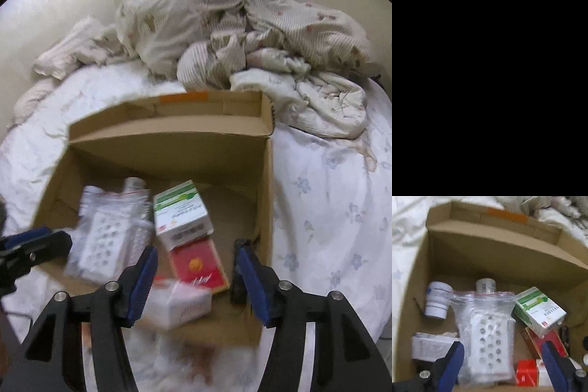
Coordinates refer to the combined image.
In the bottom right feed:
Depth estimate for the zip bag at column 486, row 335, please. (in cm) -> Close to 18.7 cm.
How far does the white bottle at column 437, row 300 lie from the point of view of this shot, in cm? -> Somewhere near 20.4 cm.
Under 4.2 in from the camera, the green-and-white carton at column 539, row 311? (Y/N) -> N
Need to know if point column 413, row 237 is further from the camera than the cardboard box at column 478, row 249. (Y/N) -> Y
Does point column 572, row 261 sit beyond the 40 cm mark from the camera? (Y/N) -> N
